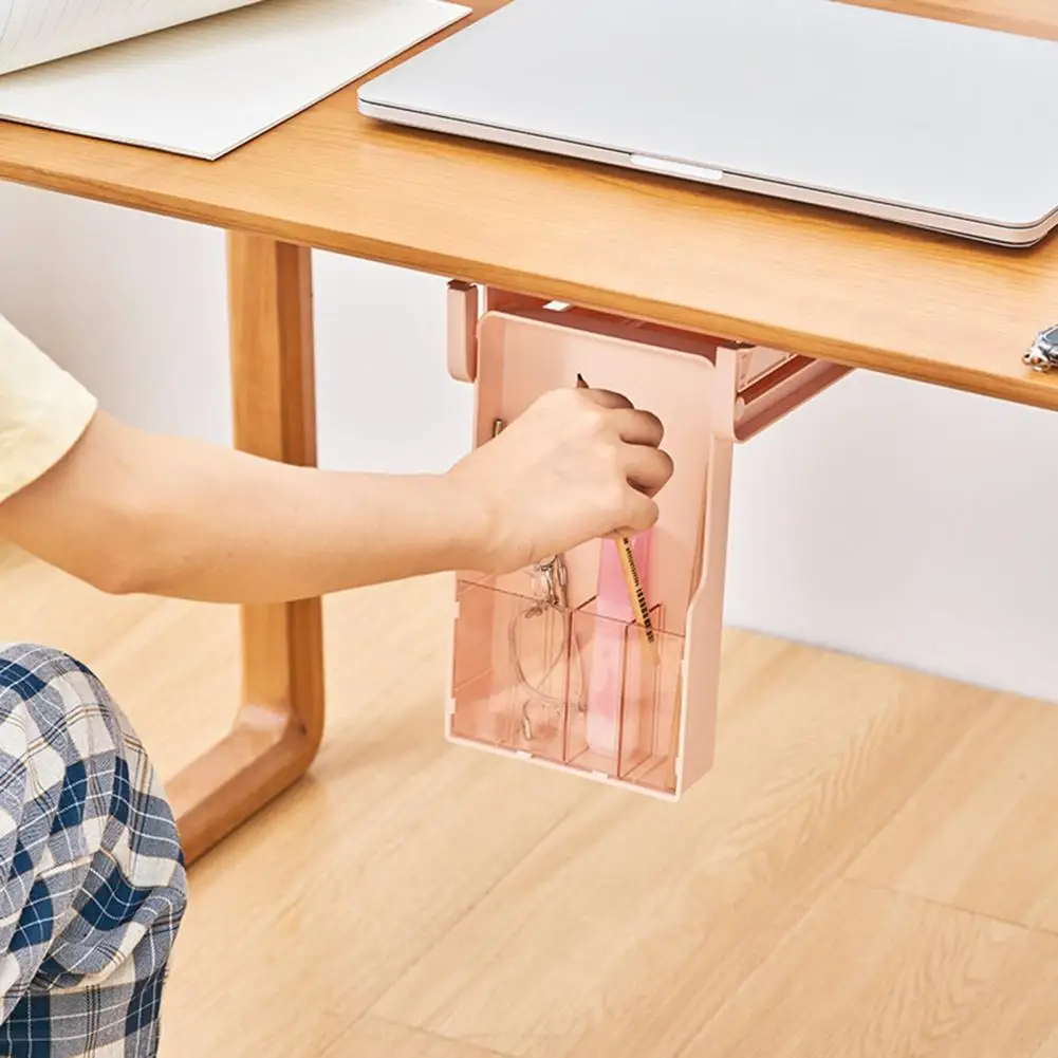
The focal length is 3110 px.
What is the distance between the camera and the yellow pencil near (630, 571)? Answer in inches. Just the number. 64.2
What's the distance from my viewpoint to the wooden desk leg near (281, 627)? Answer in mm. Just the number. 2150
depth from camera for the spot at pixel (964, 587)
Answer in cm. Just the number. 230.1
